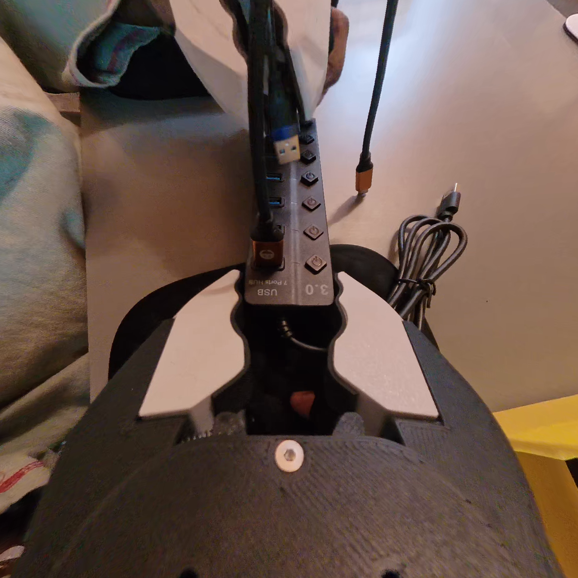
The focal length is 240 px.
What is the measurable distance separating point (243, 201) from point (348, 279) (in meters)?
0.113

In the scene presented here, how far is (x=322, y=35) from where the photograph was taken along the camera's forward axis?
0.324 ft

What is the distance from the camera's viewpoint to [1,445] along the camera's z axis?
197 mm

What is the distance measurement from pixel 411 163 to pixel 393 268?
114 mm

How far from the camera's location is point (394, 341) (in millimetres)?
83

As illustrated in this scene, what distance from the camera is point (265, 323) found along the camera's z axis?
136mm

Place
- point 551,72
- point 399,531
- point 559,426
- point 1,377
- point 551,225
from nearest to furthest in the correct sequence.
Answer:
point 399,531 → point 559,426 → point 1,377 → point 551,225 → point 551,72

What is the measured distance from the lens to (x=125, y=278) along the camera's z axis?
16.1 cm

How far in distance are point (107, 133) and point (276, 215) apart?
185mm

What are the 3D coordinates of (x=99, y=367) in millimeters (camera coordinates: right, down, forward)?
(-111, 46, 142)

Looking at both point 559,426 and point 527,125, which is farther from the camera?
point 527,125

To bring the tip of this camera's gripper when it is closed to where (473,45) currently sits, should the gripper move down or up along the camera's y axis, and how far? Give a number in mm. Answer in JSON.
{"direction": "up", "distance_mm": 264}

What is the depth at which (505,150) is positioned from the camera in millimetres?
218

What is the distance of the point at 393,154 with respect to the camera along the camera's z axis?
0.692ft

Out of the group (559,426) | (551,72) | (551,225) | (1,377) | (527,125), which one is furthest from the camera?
(551,72)

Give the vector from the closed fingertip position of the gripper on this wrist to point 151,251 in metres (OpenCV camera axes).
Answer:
(-0.096, -0.018, 0.024)

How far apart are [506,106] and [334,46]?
0.208 meters

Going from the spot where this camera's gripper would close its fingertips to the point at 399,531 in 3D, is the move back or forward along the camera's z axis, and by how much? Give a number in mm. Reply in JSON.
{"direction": "back", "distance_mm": 104}

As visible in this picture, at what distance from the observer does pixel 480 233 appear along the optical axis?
18.8 cm

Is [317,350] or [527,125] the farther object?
[527,125]

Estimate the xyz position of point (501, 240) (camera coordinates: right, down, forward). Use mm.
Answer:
(163, -37, 186)

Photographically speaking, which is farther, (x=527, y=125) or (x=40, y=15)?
(x=527, y=125)

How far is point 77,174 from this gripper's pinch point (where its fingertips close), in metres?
0.163

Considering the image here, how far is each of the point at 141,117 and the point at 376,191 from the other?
0.693 feet

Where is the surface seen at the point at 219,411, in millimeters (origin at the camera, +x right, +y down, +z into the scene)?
(-19, 34, 68)

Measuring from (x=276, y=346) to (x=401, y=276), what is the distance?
0.086 metres

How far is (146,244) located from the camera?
0.170 meters
